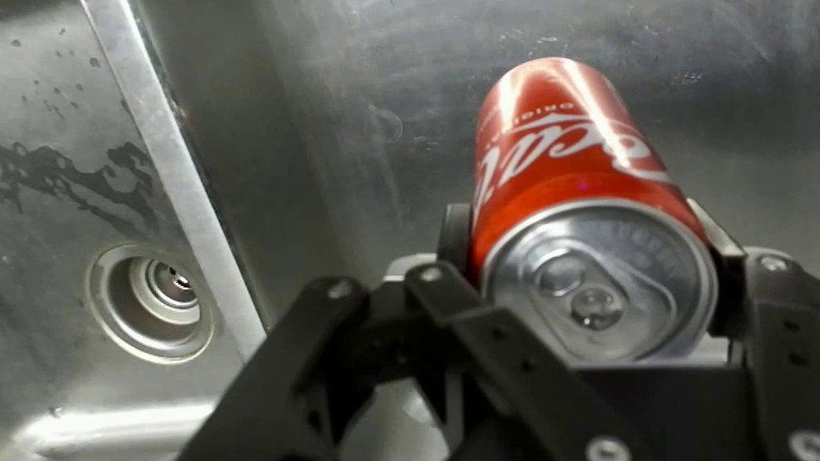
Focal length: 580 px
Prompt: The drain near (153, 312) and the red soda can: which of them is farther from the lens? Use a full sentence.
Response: Of the pair the drain near (153, 312) and the red soda can, the one farther out is the drain.

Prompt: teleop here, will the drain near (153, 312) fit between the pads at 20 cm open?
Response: Yes.

